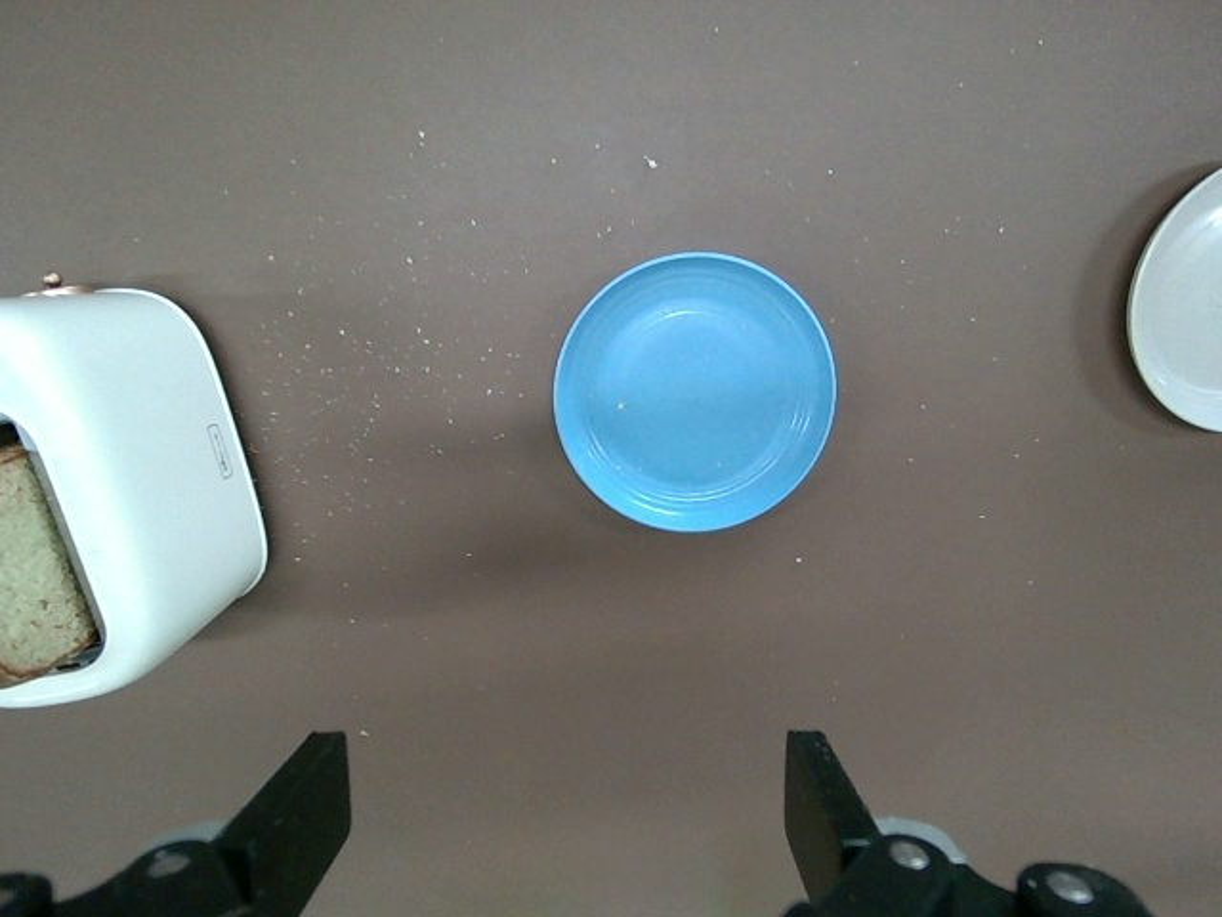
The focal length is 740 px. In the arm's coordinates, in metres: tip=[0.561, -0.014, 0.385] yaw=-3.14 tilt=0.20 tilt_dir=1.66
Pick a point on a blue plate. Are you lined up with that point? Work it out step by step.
Blue plate: at (697, 371)
Spot straight below the gripper: (592, 403)
Error right in the image ≈ 0.075 m
Error up in the image ≈ 0.021 m
Image right, in the arm's axes = (cos(yaw), sin(yaw)) = (cos(-3.14), sin(-3.14)) = (-1.000, -0.002)
Image up, in the arm's axes = (-sin(yaw), cos(yaw)) = (0.002, -1.000)
Move = error right × image right + error up × image up = 0.075 × (-1.000, -0.002) + 0.021 × (0.002, -1.000) = (-0.075, -0.021) m
New position = tip + move = (0.561, -0.014) + (-0.075, -0.021) = (0.486, -0.035) m
Length of the move = √((-0.075)² + (-0.021)²) = 0.078 m
Lined up (within 0.02 m)? 0.078 ≥ 0.02, so no
